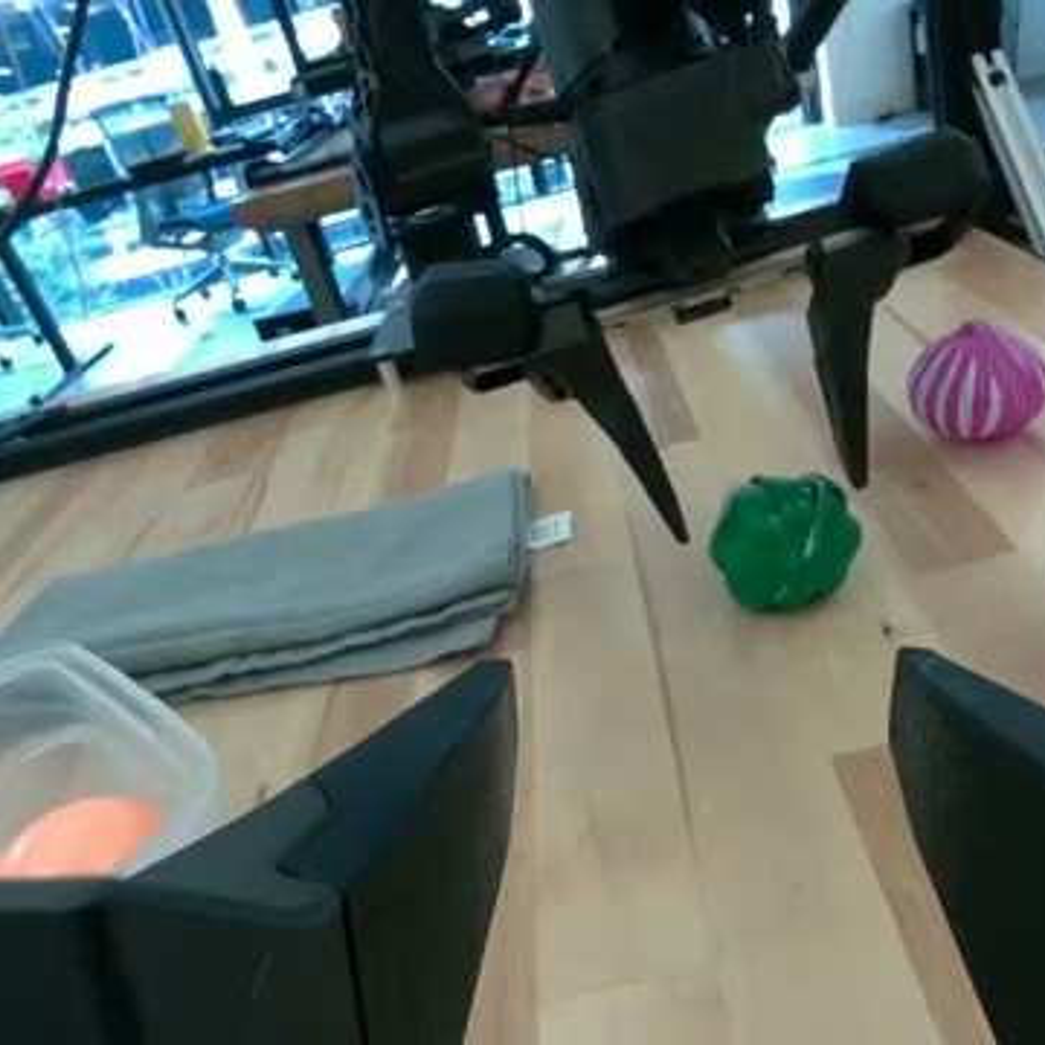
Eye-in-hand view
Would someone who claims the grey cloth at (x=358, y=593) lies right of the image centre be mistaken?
yes
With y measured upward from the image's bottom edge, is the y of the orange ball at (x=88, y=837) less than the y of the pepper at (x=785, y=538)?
yes
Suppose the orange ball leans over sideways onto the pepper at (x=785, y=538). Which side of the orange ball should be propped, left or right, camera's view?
right
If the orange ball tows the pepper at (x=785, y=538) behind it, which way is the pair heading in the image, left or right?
left
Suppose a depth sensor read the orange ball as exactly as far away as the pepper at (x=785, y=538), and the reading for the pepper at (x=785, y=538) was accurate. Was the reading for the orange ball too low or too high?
too high
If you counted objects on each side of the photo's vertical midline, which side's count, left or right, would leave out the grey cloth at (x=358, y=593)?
right
